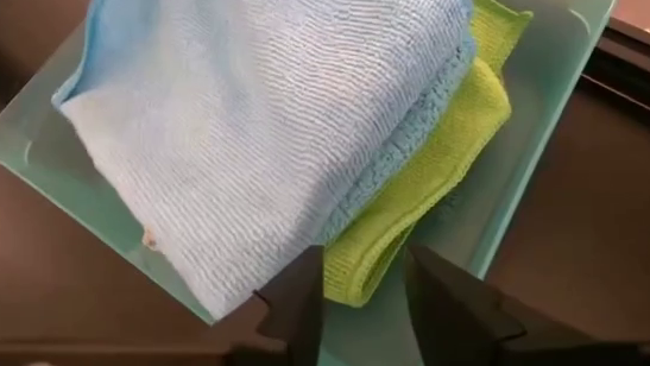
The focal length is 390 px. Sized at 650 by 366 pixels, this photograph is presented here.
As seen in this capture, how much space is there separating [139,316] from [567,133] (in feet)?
0.820

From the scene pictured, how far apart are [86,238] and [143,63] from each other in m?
0.127

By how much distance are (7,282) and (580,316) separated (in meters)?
0.330

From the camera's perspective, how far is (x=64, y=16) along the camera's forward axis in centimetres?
37.7

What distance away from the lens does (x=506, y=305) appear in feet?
0.221

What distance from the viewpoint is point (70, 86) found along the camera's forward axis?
204mm

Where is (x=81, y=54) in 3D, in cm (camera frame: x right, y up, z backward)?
(-14.2, 7.5, -22.5)

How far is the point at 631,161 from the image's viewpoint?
0.180 meters

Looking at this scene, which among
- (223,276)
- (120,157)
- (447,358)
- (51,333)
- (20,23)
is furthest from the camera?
(20,23)

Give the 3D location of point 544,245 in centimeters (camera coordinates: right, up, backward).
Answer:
(10.1, -2.9, -17.5)

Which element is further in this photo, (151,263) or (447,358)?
(151,263)

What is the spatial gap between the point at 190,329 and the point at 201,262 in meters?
0.085

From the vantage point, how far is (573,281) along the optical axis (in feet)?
0.541

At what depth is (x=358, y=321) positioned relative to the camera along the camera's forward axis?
0.590 ft

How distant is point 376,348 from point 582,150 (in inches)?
5.52

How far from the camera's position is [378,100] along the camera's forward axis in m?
0.132

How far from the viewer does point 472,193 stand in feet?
0.600

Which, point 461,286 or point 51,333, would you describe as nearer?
point 461,286

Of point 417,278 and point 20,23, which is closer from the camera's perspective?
point 417,278

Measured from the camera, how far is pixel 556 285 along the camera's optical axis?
166 millimetres

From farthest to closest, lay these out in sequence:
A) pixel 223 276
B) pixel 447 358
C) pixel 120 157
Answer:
pixel 120 157
pixel 223 276
pixel 447 358

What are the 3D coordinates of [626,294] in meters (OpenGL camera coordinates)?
(0.125, -0.046, -0.156)

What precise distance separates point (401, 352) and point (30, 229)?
262mm
